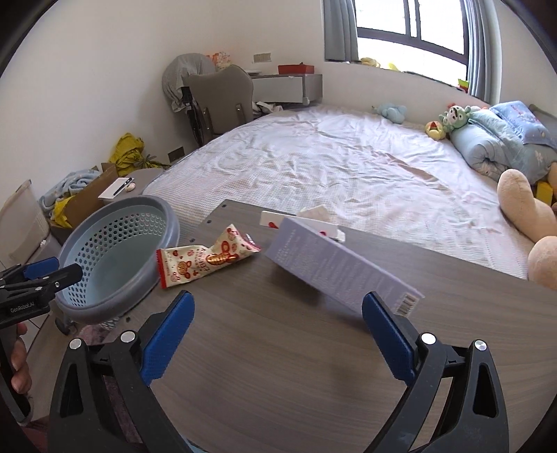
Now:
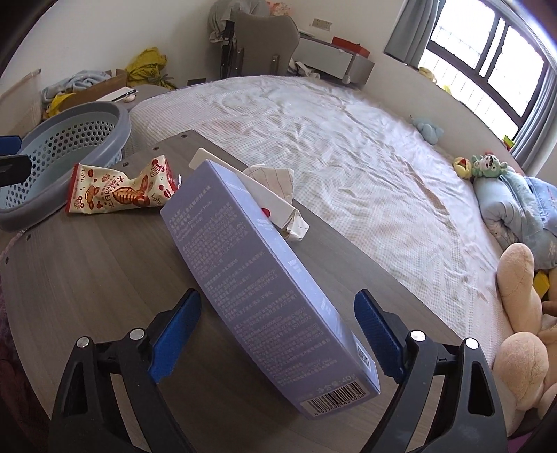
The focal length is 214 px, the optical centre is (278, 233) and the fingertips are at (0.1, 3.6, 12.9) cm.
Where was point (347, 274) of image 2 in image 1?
[380, 253]
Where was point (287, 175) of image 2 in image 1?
[323, 211]
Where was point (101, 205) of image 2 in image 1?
[197, 272]
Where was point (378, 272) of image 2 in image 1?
[398, 245]
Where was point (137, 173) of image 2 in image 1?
[212, 242]
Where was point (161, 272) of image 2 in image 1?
[268, 295]
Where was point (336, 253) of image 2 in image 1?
[366, 244]
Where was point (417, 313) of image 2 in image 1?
[445, 262]
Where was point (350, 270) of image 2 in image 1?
[381, 251]
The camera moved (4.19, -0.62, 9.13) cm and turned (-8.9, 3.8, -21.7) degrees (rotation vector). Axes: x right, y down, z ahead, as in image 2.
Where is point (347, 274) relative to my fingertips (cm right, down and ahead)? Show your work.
Match in image 1: (380, 253)
Lens distortion: too large to triangulate
Depth ≈ 17.4 cm
Right of the camera ≈ 5.9 cm
Down from the camera ≈ 3.5 cm
From the fingertips = (right, down, depth) - fingertips = (5.9, 3.5, 17.4) - (0.1, 3.6, 12.9) = (5.8, -0.1, 4.5) cm
Between the fingers? no
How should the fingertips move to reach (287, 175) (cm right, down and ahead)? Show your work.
Match in image 1: (323, 211)
Lens distortion: small
Without the rotation = (323, 211) rotated by (8.9, -3.8, 21.7) degrees = (321, 194)
Shift in x = 321 - 287 = 34 px
Pixels from centre = 321 - 278 = 43 px
Depth = (focal length · move right - pixels from centre · move ahead) / shift = (214 · 4.19 - 43 · 9.13) / 34 = (896.66 - 392.59) / 34 = 504.07 / 34 = 14.8 cm
Right of the camera = (x - centre x) · depth / focal length = (287 - 278) · 14.8 / 214 = 0.6 cm
Down from the camera = (y - centre y) · depth / focal length = (175 - 233) · 14.8 / 214 = -4.0 cm
From the fingertips = (right, down, depth) - fingertips = (0.6, -4.0, 14.8) - (0.1, 3.6, 12.9) = (0.5, -7.6, 1.9) cm
Between the fingers? no
